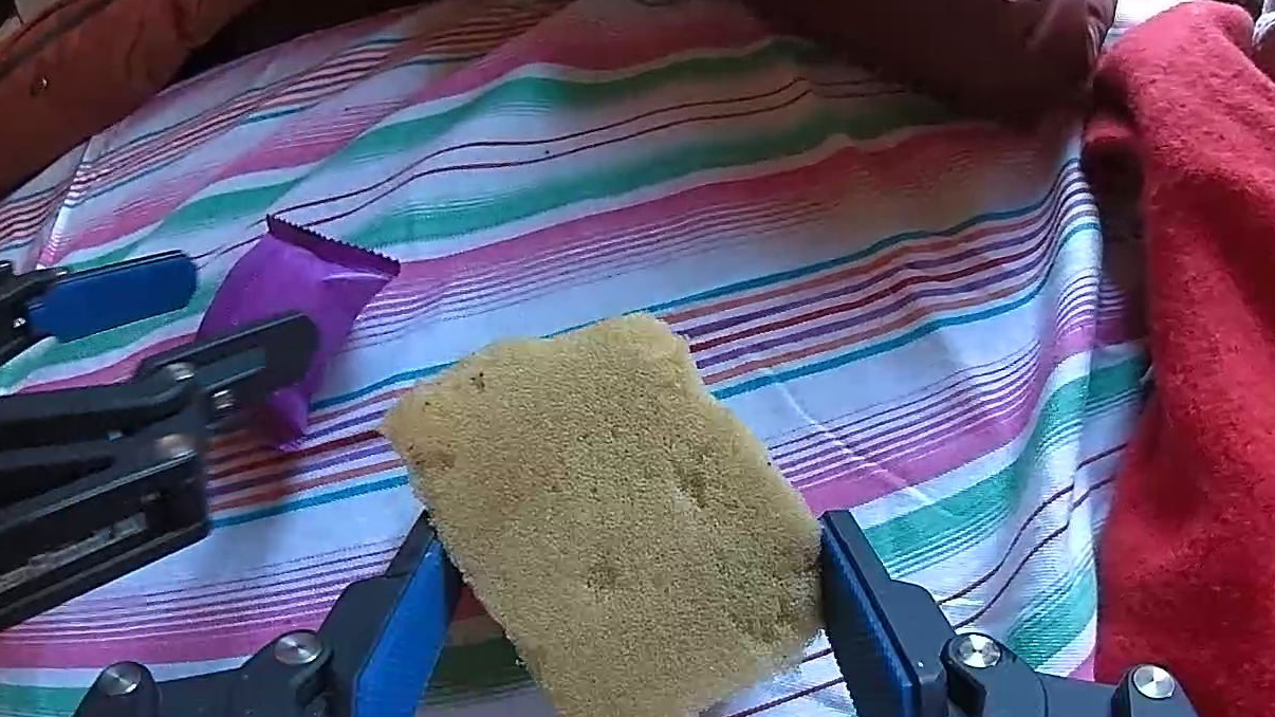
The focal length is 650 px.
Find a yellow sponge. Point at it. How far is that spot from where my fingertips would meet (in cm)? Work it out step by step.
Where the fingertips would meet: pixel (640, 525), depth: about 12.9 cm
Yellow sponge: pixel (617, 549), depth: about 10.7 cm
Forward = object depth - fingertip depth = 10.7 - 12.9 = -2.2 cm
Right of the fingertips: about -0.4 cm
Down from the fingertips: about -0.2 cm
Distance = sqrt(forward^2 + right^2 + down^2) = sqrt((-2.2)^2 + (-0.4)^2 + (-0.2)^2) = 2.2 cm
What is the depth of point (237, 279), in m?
0.163
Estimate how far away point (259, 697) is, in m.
0.064
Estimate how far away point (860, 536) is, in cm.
10.6
